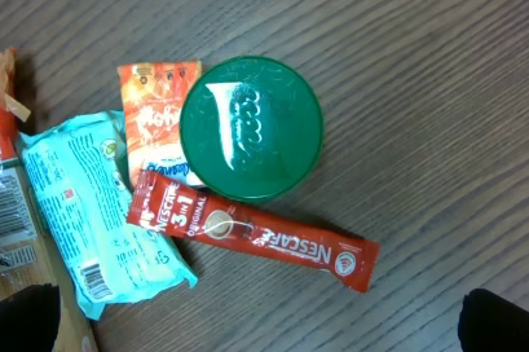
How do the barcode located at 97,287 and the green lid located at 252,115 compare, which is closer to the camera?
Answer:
The green lid
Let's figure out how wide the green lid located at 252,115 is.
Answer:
Around 6.4 cm
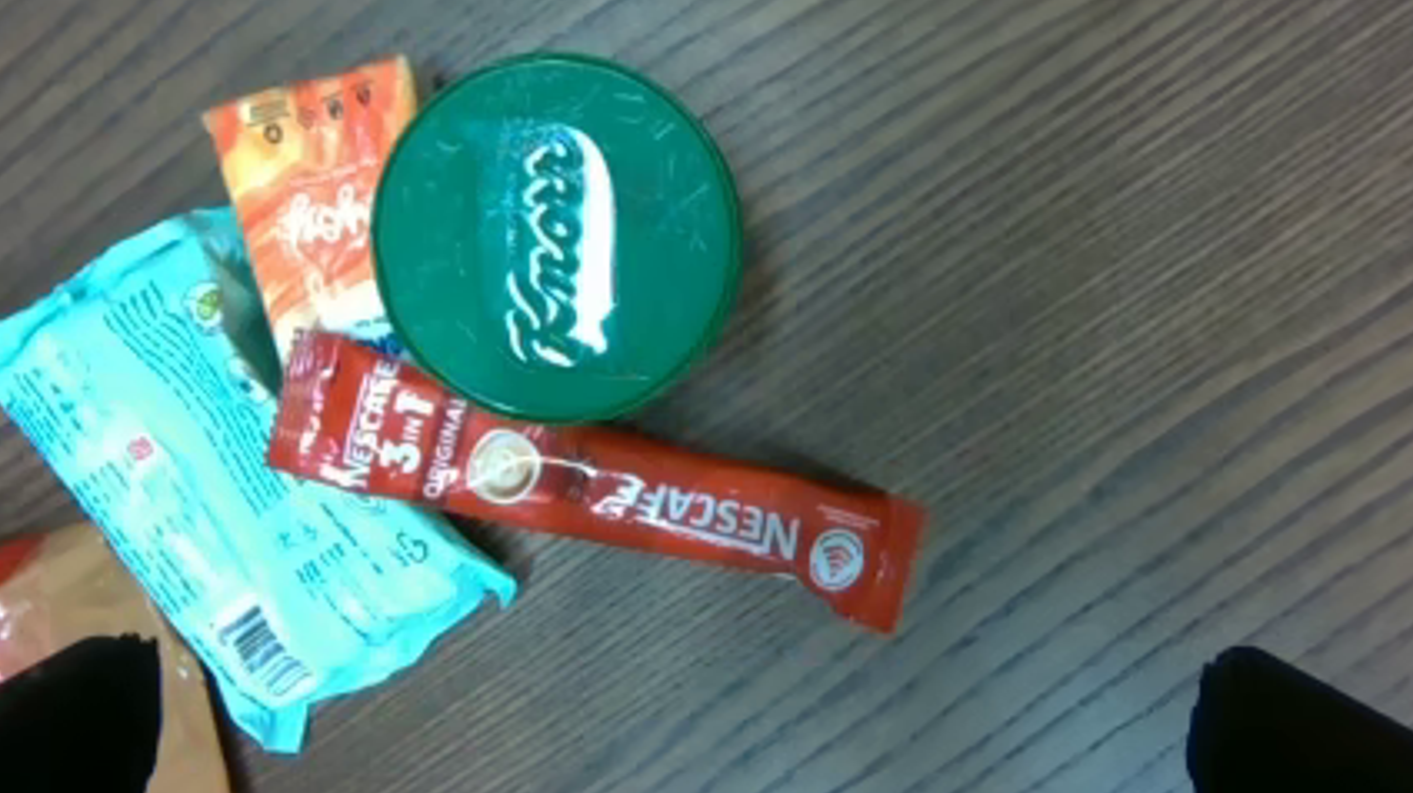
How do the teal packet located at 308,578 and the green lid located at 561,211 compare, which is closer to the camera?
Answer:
The green lid
